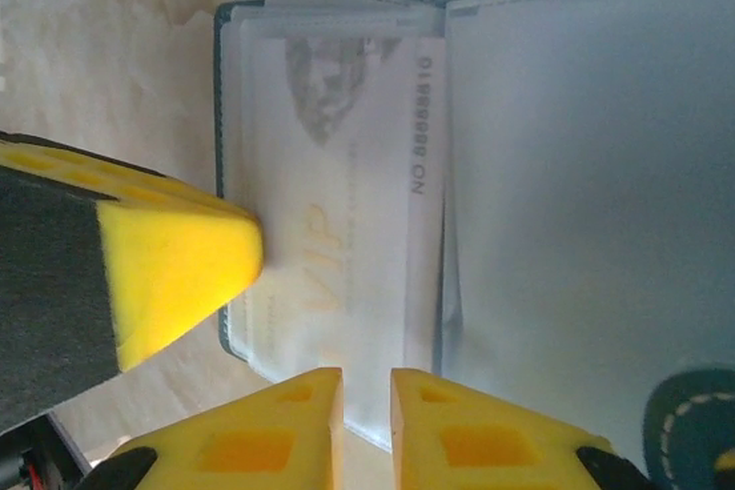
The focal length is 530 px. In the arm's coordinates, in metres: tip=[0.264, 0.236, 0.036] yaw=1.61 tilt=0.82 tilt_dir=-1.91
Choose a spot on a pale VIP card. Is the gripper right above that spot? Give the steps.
Pale VIP card: pixel (336, 145)
Where the gripper would land: (424, 364)
Offset right in the image ≈ -0.023 m
Offset up in the image ≈ 0.042 m
Image right, in the arm's axes = (cos(yaw), sin(yaw)) = (cos(1.61), sin(1.61)) = (-0.039, 0.999)
Image up, in the arm's axes = (-sin(yaw), cos(yaw)) = (-0.999, -0.039)
Move = offset right × image right + offset up × image up = -0.023 × (-0.039, 0.999) + 0.042 × (-0.999, -0.039) = (-0.041, -0.025) m
Goal = tip + move = (0.264, 0.236) + (-0.041, -0.025) = (0.223, 0.211) m
Distance to move = √((-0.041)² + (-0.025)²) = 0.048 m
Lined up (within 0.02 m)? 0.048 ≥ 0.02, so no
